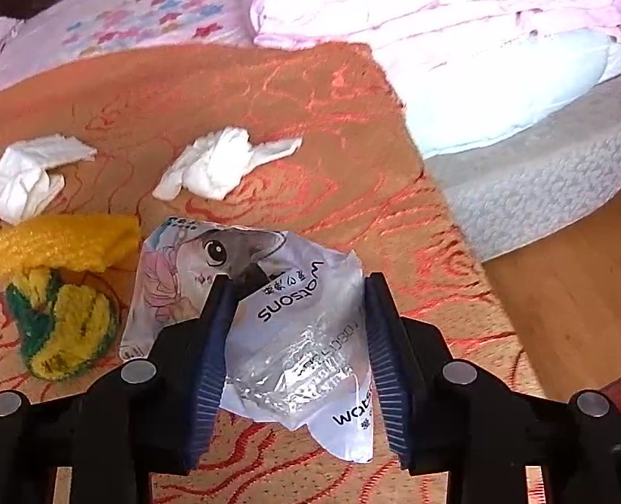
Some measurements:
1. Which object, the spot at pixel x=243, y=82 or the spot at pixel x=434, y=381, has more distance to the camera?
spot at pixel x=243, y=82
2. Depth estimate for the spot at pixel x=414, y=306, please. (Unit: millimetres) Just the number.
191
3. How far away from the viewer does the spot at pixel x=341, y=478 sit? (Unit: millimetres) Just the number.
150
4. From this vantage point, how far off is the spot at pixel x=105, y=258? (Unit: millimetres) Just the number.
188
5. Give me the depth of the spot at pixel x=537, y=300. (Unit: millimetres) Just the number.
829
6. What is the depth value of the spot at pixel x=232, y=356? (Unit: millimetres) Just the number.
106
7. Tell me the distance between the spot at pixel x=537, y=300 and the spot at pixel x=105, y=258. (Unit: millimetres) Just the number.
850
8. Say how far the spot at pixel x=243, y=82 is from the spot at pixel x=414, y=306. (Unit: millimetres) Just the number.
226
